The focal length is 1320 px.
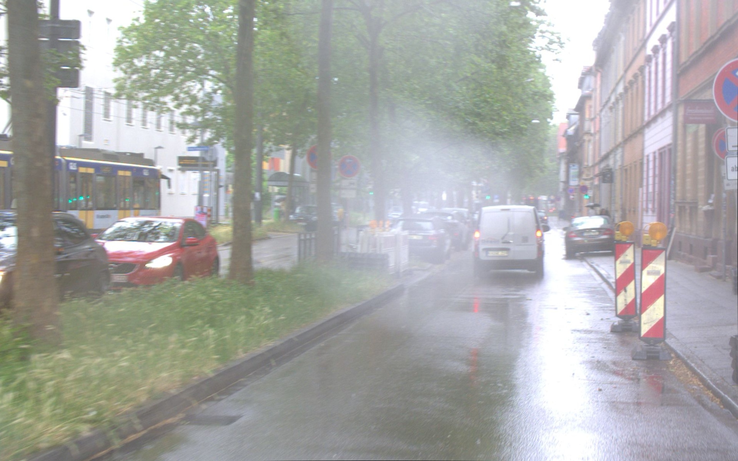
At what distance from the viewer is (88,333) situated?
485 inches

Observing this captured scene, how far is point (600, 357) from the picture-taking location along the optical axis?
15147 mm

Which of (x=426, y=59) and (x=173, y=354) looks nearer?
(x=173, y=354)

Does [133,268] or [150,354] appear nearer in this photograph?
[150,354]

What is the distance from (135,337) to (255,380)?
4.81 feet

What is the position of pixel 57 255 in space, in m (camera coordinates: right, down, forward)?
(-2.63, 0.25, 11.24)

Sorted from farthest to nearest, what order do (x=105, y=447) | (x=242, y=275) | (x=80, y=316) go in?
1. (x=242, y=275)
2. (x=80, y=316)
3. (x=105, y=447)

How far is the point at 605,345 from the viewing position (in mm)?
15112

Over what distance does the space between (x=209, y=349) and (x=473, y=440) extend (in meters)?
3.63

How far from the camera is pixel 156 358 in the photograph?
10.3 m

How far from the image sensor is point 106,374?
9.85 m

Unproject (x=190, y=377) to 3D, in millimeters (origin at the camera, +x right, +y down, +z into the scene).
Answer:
(-1459, 1250, 10945)

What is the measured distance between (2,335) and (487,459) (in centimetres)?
530

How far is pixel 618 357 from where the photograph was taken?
15.1 metres

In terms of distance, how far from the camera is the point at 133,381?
10044mm

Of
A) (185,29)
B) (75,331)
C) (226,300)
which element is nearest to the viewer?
(75,331)

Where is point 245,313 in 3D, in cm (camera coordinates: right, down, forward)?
(-132, 95, 1430)

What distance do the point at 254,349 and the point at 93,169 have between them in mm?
32702

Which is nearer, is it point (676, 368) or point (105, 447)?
point (105, 447)

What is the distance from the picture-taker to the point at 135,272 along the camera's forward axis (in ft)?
71.6

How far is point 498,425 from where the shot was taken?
1012cm

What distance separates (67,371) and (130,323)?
151 inches

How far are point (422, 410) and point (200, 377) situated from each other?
203 centimetres
